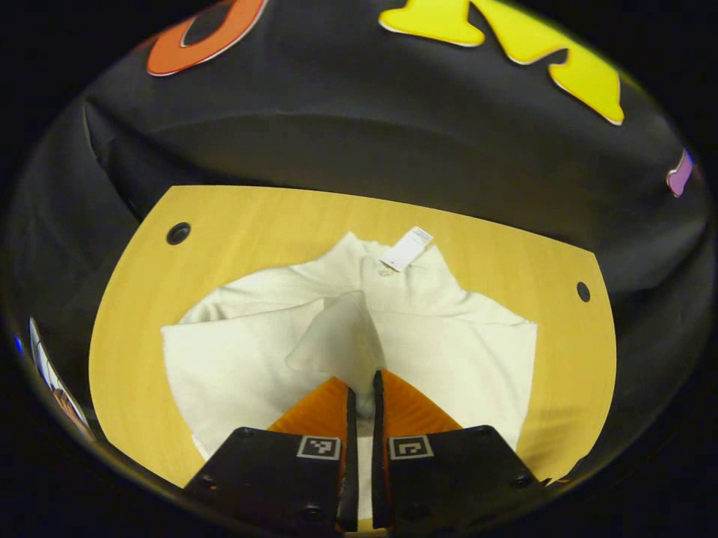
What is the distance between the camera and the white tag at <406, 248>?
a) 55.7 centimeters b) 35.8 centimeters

b

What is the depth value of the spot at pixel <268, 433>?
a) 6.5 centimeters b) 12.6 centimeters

a

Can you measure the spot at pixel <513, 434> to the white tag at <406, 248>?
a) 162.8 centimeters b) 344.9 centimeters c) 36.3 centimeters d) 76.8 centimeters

c

